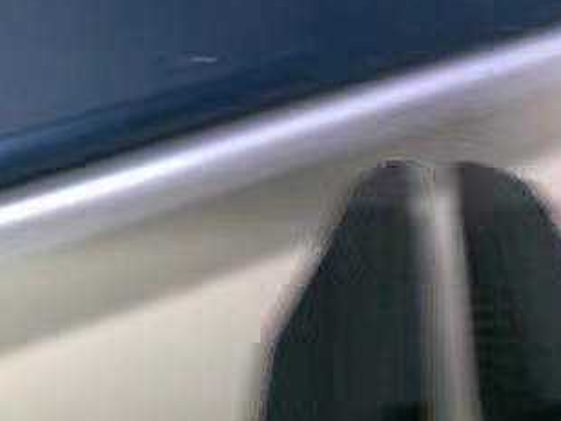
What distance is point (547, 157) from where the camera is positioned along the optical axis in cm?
11.1

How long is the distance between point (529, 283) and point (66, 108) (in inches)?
2.25

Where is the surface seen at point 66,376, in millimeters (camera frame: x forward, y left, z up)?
(95, 26, -20)

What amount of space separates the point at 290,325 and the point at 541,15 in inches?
2.53

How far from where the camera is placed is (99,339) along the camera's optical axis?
9.6 centimetres

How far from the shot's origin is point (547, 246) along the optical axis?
7.2 centimetres

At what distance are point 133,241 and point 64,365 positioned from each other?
1.7 centimetres

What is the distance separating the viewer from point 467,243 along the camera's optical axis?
77mm

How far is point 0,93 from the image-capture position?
0.088 m

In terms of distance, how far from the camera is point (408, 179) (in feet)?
0.267

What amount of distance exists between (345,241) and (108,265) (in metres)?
0.036

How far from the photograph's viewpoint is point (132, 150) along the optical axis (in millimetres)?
92

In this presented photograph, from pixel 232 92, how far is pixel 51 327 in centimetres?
3.7

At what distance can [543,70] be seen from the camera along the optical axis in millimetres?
110

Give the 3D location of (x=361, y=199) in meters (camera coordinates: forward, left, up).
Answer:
(0.079, -0.009, 0.001)

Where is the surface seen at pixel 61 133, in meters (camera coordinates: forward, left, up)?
(0.089, 0.026, 0.009)

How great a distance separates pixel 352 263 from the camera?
0.072 meters
